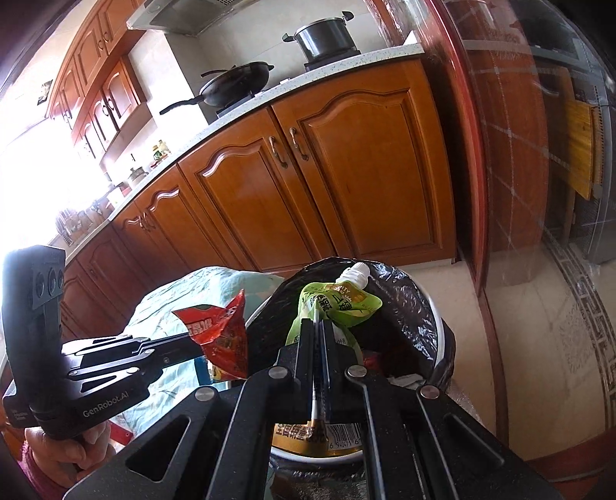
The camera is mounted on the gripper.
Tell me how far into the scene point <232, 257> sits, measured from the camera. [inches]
Roughly 41.0 inches.
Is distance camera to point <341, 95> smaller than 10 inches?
Nope.
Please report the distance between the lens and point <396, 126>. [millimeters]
Roughly 544 millimeters.
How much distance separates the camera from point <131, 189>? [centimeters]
Roughly 139.7 centimeters.
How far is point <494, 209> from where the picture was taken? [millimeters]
Roughly 429 millimeters.
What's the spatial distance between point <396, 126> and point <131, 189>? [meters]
Roughly 1.877 meters.
